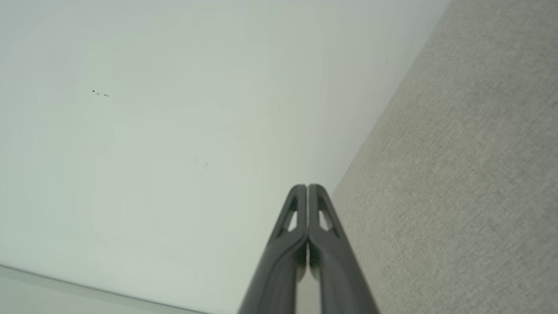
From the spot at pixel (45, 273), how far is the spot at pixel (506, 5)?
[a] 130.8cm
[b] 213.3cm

[a] 130.8cm

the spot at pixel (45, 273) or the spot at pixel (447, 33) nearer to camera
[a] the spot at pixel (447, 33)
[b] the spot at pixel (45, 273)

[a] the spot at pixel (447, 33)

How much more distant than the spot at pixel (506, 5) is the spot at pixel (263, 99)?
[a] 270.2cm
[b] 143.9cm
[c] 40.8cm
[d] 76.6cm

[c] 40.8cm

